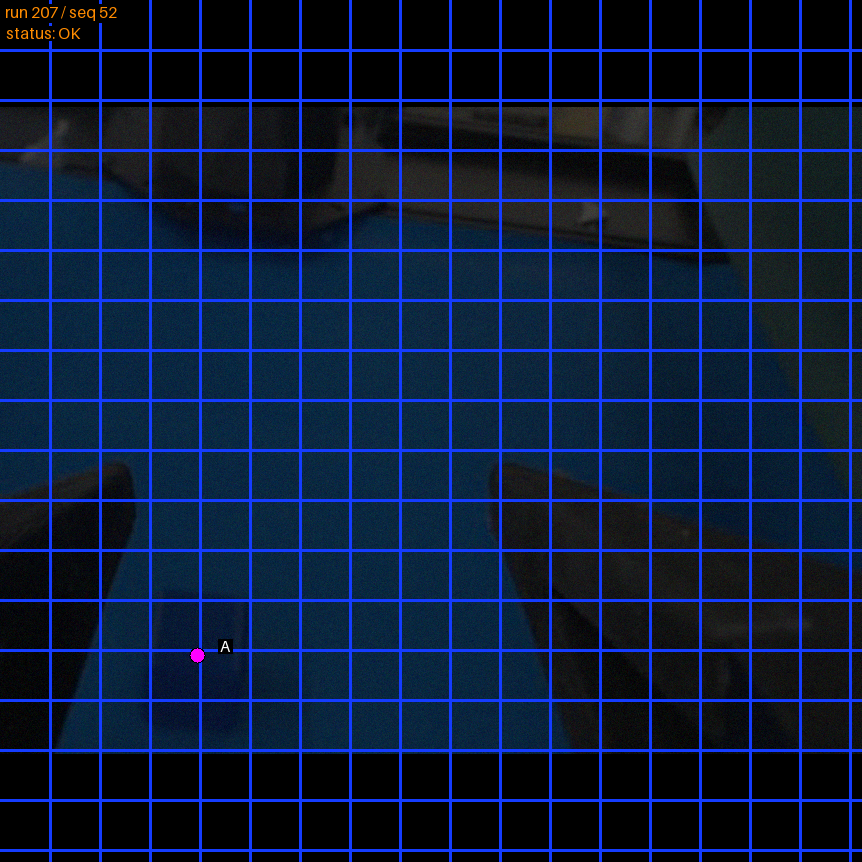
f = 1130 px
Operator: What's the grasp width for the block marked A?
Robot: 37 mm
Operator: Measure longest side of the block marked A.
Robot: 54 mm
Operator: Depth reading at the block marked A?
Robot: 426 mm
